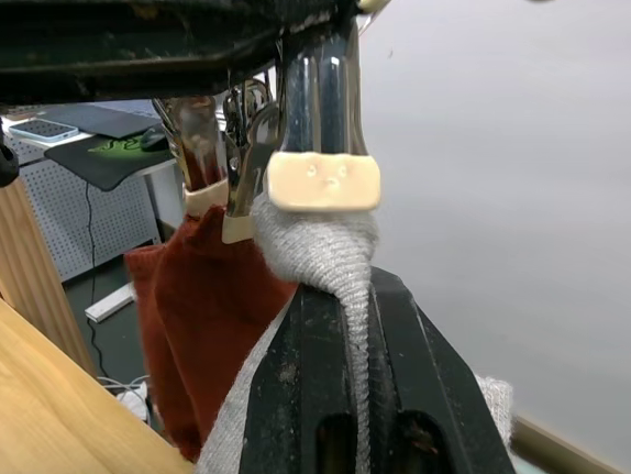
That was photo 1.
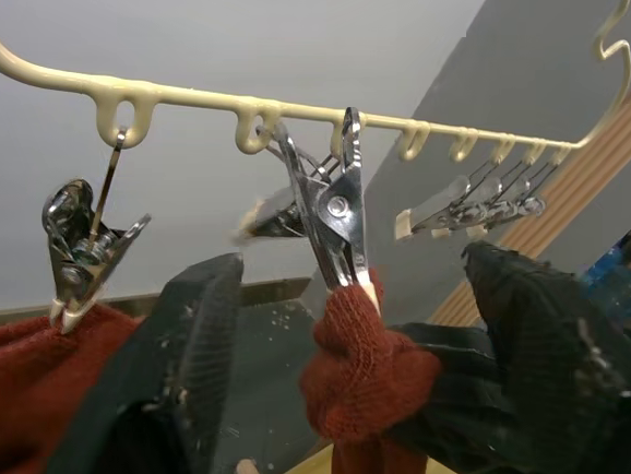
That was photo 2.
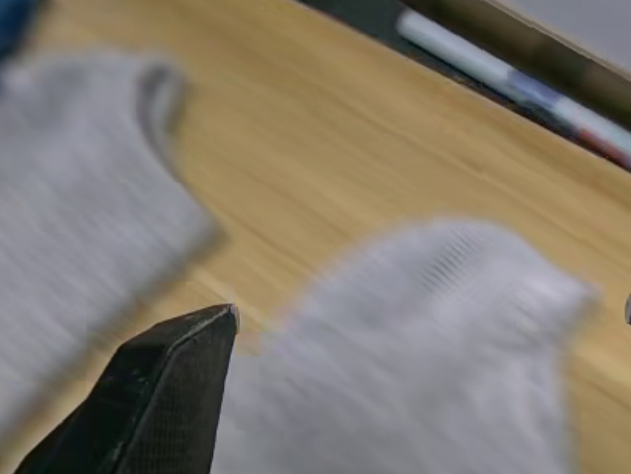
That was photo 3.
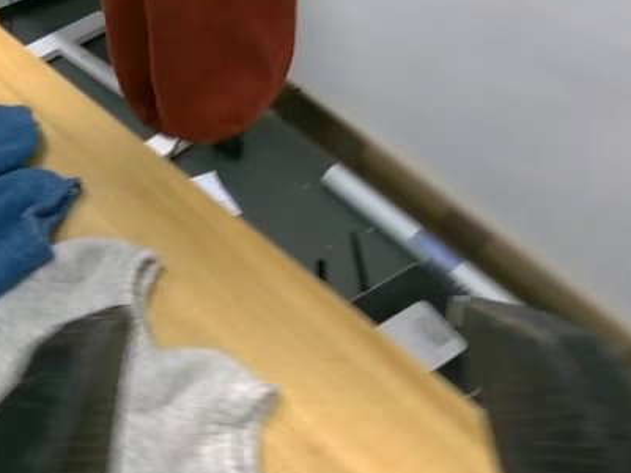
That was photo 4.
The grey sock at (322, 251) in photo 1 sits 76 millimeters from the camera.
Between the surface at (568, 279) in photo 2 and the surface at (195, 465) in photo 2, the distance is 72 millimeters.
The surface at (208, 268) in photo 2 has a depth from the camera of 94 millimeters.
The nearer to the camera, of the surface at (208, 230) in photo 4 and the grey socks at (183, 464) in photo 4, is the grey socks at (183, 464) in photo 4.
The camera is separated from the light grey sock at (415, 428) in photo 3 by 139 millimeters.
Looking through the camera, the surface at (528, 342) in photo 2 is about 77 millimeters away.
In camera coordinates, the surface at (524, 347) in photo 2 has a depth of 77 millimeters.
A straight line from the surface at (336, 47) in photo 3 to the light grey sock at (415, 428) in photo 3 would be 129 millimeters long.
